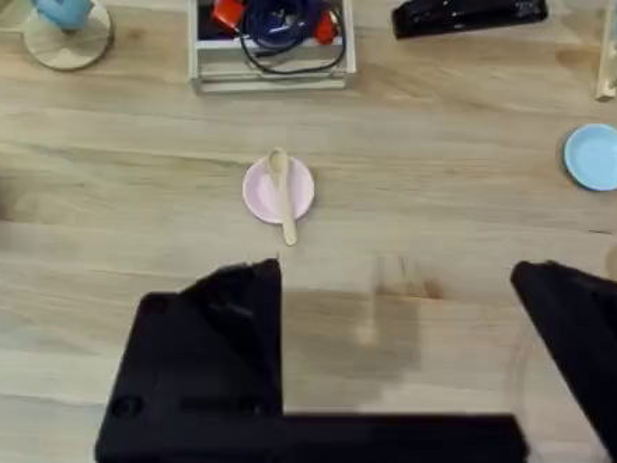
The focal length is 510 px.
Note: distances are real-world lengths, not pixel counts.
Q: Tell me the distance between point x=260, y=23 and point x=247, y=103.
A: 87 mm.
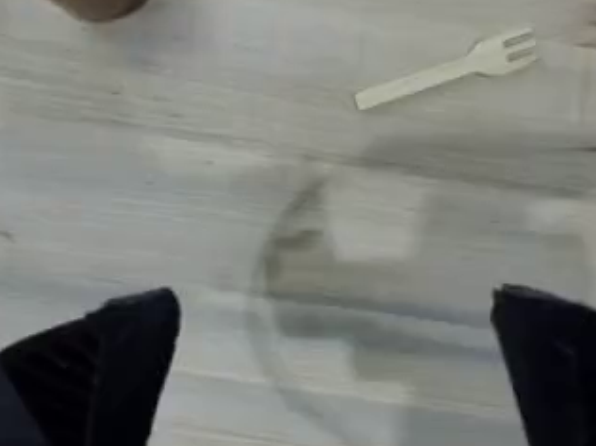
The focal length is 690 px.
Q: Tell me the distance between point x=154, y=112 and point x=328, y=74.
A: 108 mm.
